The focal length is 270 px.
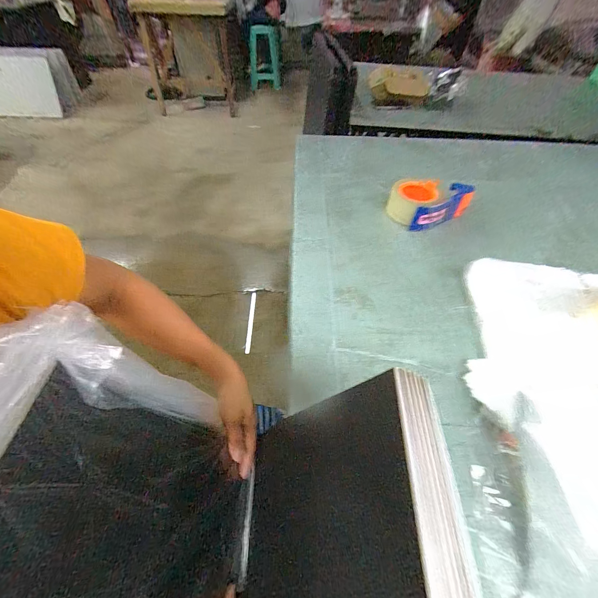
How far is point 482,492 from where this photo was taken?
285 mm

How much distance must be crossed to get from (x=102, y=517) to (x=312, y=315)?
12.17 inches

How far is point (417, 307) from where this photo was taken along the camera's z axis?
1.433 feet

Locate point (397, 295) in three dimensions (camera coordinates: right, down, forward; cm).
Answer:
(16.3, -0.6, 44.8)

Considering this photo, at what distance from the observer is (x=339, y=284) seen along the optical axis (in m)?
0.465

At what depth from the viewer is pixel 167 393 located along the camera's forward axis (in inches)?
9.36

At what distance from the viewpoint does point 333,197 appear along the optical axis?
2.047 ft

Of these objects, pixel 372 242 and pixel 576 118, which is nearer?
pixel 372 242

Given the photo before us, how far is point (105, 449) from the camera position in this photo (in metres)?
0.185

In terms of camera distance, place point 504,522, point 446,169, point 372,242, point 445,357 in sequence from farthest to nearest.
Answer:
point 446,169 → point 372,242 → point 445,357 → point 504,522

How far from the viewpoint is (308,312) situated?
0.426 m

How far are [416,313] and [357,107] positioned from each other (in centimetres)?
140.3

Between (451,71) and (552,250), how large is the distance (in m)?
1.374

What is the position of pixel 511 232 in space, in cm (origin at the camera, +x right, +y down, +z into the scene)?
(44.9, -14.0, 57.1)

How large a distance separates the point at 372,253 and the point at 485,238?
253mm

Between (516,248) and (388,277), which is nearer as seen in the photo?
(388,277)

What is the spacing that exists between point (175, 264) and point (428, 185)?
179.8cm

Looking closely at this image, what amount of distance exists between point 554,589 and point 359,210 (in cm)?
58.3

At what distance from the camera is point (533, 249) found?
54.4 cm

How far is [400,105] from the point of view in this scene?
144.8cm

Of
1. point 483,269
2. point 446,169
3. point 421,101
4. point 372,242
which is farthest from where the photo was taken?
point 421,101

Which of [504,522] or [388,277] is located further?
[388,277]

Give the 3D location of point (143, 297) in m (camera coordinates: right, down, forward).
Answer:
(-0.201, -0.003, 0.350)
